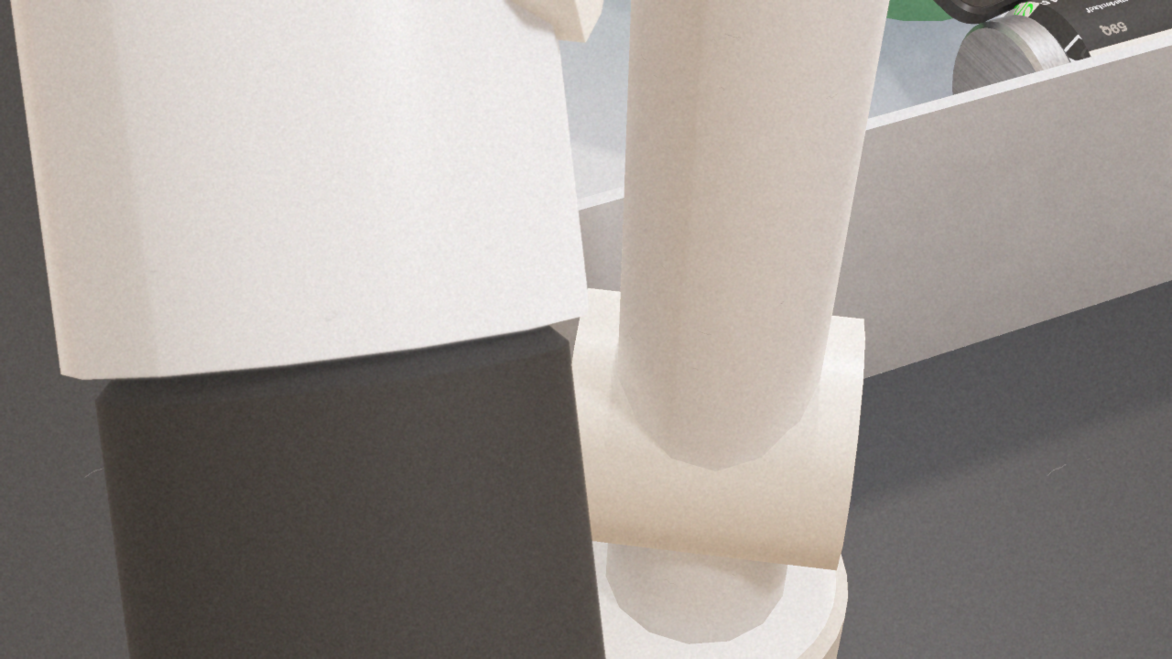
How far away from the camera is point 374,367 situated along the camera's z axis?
0.610 ft

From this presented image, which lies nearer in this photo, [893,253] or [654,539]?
[654,539]

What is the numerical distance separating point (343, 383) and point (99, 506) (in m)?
0.500

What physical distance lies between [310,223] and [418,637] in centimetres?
4.0

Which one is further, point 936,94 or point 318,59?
point 936,94

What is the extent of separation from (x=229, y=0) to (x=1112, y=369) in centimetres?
58.3

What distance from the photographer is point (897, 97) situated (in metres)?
0.814

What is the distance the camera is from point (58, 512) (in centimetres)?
66.0

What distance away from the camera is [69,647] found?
0.623 meters

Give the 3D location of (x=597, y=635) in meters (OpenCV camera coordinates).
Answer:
(0.001, 0.031, 0.205)

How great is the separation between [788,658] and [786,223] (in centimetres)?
18.4

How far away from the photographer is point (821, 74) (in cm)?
40.8

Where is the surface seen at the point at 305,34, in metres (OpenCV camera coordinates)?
(-0.025, -0.026, 0.179)

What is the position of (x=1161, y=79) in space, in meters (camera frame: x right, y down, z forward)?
(0.189, -0.082, 0.663)

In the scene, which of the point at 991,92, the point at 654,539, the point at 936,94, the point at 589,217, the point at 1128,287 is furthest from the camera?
the point at 936,94

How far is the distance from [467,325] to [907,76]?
2.171ft

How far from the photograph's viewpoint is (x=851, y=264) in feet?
2.173

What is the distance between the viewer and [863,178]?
63.5cm

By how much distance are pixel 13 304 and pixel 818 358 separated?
340mm

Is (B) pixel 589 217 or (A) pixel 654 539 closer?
(A) pixel 654 539

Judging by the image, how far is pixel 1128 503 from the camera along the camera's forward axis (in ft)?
2.213

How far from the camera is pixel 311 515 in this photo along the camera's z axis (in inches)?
7.27

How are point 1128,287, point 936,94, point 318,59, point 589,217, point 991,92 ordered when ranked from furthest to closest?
point 936,94
point 1128,287
point 991,92
point 589,217
point 318,59
